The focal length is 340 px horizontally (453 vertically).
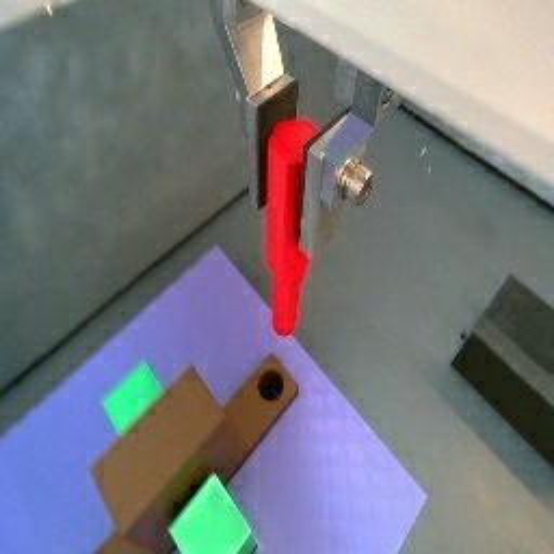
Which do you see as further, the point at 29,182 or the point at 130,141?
the point at 130,141

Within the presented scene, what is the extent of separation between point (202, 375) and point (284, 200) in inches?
6.54

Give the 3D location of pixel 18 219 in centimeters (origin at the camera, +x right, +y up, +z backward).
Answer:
(-23.5, 4.2, -31.3)

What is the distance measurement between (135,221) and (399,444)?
1.018 feet

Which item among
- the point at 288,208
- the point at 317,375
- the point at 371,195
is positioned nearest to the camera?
the point at 288,208

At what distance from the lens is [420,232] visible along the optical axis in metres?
0.404

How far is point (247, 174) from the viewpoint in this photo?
429 mm

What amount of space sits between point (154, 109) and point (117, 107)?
0.037 meters

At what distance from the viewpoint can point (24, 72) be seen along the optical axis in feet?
1.013

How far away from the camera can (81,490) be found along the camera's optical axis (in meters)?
0.228

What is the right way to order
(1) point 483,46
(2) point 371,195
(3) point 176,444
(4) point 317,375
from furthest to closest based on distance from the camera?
(2) point 371,195, (4) point 317,375, (3) point 176,444, (1) point 483,46

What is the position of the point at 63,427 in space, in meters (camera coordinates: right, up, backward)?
(-0.152, -0.082, -0.247)

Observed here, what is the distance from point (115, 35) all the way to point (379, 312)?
34.7 cm

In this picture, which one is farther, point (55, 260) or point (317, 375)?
point (55, 260)

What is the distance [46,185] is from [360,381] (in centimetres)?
33.2

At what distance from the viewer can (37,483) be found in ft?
0.753

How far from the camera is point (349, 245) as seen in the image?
39.6 cm

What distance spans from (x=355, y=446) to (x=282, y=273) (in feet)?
0.435

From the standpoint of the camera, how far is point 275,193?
0.446ft

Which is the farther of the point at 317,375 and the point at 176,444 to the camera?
the point at 317,375

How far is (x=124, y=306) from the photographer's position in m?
0.359

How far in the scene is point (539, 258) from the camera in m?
0.386

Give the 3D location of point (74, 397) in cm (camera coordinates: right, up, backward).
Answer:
(-15.0, -6.8, -25.8)
